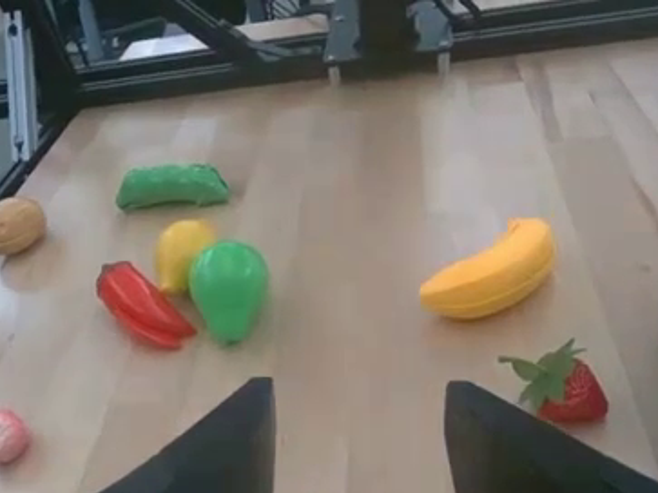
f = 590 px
the red pepper at (x=133, y=298), width
[cm] Round it. 3cm
Distance of the banana at (x=488, y=281) from the lens, in cm? Round it. 33cm
How wide is the banana at (x=488, y=281), for grasping purposes, in cm? Round it. 3cm
How long is the banana at (x=488, y=281), measured along its longest visible side, in cm? Round it. 8cm
How far are the red pepper at (x=133, y=298) and the banana at (x=488, y=281) from each other, in cm? Round it. 22cm
